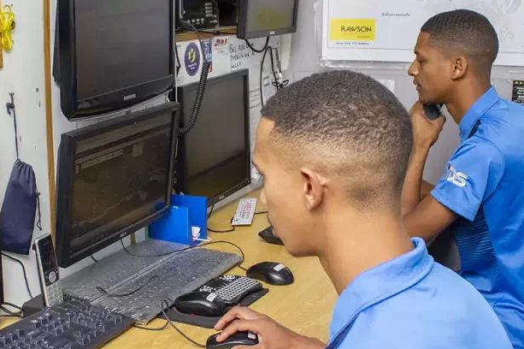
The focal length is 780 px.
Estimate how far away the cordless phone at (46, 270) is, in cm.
191.7
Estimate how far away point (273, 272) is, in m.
2.158
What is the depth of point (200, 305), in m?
1.913
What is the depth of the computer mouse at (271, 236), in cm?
249.8
